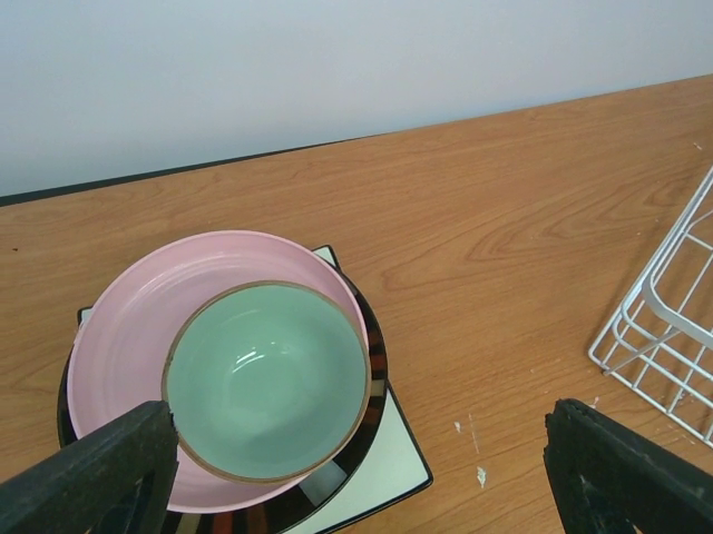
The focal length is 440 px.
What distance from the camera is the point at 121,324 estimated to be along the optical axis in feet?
1.03

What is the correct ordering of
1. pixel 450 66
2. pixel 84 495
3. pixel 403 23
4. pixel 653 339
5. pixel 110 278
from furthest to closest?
pixel 450 66 → pixel 403 23 → pixel 110 278 → pixel 653 339 → pixel 84 495

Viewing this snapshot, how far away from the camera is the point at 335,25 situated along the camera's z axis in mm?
420

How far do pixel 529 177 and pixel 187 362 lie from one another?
1.398ft

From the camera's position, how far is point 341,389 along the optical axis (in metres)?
0.27

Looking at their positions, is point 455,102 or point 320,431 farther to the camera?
point 455,102

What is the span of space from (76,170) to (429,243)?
382 mm

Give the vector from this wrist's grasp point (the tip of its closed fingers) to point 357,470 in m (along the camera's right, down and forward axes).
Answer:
(0.001, 0.103, 0.201)

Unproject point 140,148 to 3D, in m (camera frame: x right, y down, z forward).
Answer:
(-0.228, -0.129, 0.465)

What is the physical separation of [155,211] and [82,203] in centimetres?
7.5

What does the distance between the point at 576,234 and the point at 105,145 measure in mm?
504

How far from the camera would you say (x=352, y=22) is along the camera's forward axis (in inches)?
16.68

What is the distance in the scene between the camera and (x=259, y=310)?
28.6 centimetres

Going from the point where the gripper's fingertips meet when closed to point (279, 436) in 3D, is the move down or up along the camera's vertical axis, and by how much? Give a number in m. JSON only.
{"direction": "down", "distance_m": 0.070}

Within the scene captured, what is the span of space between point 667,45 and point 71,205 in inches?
30.36

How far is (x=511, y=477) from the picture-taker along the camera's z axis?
0.32m

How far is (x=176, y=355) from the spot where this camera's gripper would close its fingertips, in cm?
19.1

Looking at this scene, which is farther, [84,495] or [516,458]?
[516,458]

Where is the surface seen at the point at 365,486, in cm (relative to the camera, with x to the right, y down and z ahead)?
(0.9, 14.7, 29.1)

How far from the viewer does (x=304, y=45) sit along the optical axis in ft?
1.40

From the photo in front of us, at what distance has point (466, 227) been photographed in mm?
458

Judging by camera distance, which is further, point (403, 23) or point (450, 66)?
point (450, 66)

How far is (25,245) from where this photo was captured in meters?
0.41

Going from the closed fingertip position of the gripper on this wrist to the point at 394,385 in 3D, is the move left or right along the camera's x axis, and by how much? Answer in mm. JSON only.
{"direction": "right", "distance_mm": 33}

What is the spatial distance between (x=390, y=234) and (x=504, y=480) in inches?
9.48

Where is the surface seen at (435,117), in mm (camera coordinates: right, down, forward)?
(106, -195, 562)

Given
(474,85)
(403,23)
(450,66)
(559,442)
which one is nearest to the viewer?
(559,442)
